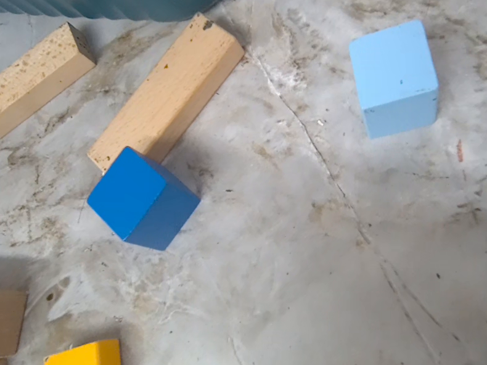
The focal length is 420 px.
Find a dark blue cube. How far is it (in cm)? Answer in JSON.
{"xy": [139, 198], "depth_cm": 17.4}
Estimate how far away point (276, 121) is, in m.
0.200
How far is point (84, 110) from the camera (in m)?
0.236
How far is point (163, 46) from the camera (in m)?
0.231
